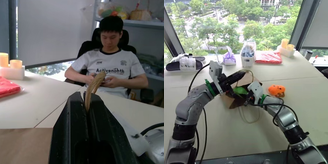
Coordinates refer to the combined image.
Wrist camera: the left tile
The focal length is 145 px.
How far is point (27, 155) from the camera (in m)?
0.290
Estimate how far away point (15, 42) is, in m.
1.010
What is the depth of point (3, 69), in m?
0.686
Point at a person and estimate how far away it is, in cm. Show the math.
Location: (111, 65)
Edge pixels: (94, 49), (147, 86)
Span in the image = √((147 − 94)² + (86 − 49)²) = 65 px
True span ≈ 46.8 cm
Distance from the camera = focal length × true span / span in the image = 145 × 46.8 / 65 = 104.4 cm
